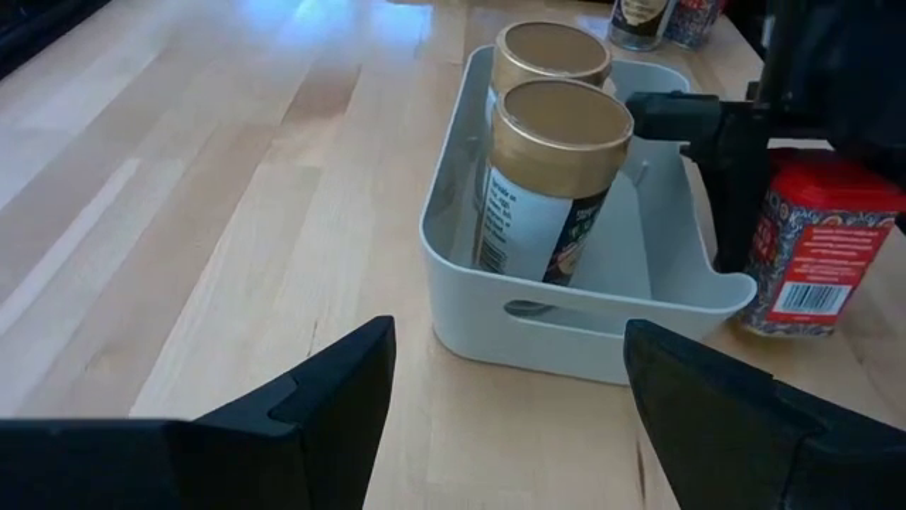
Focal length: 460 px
Give me the width of the lid located at column 561, row 126, please. Answer in centimetres. Answer in JSON.
=> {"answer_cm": 5.7}
Calculate the distance from the lid located at column 561, row 126 to the white tray located at column 646, row 276. Answer in centimetres. Answer in JSON.
=> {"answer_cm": 13.8}
